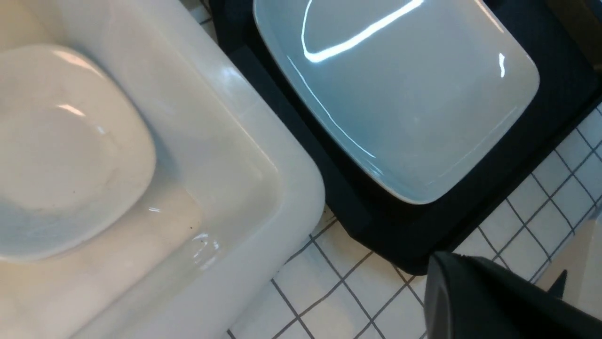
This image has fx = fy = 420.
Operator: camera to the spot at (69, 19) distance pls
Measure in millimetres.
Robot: 261 mm
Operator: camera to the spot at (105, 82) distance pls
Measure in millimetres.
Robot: 271 mm
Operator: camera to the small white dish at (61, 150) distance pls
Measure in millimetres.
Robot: 279 mm
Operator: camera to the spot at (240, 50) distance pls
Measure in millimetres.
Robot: 337 mm
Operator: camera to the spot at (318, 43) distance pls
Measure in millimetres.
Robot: 378 mm
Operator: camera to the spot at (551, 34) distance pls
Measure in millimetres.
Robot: 484 mm
